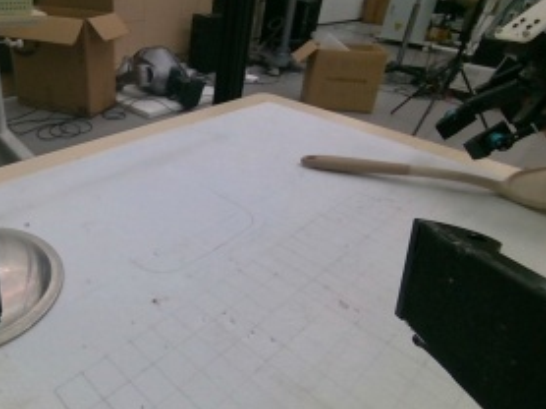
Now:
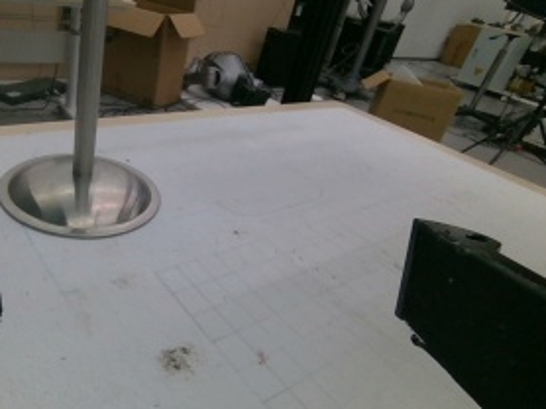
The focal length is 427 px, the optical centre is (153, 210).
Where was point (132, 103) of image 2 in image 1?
[68, 114]
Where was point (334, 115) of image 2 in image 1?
[260, 112]
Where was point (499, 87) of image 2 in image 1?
[420, 38]
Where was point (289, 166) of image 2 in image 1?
[215, 190]
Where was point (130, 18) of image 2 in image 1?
[47, 29]
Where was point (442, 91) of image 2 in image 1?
[368, 53]
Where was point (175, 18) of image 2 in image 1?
[95, 21]
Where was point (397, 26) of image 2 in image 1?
out of view
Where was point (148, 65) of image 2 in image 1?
[76, 74]
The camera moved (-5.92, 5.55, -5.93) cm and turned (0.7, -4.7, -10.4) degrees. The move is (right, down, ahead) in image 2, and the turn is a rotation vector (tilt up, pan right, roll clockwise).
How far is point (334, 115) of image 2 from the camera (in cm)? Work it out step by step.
Same point in image 1: (260, 112)
Lens distortion: small
Without the rotation = (260, 112) rotated by (-0.7, 4.7, 10.4) degrees = (314, 140)
Shift in y = 140 - 115 = 25 px
Pixels from centre = 140 - 210 = -70 px
Depth = (focal length * move down - pixels from centre * move ahead) / shift = (427 * 5.55 - (-70) * (-5.93)) / 25 = (2369.85 - 415.1) / 25 = 1954.75 / 25 = 78.2 cm
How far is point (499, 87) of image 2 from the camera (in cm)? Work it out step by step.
Same point in image 1: (420, 38)
Lens distortion: small
Without the rotation = (420, 38) rotated by (-0.7, 4.7, 10.4) degrees = (499, 91)
Shift in y = 91 - 87 = 4 px, too small to triangulate
Depth: about 347.7 cm
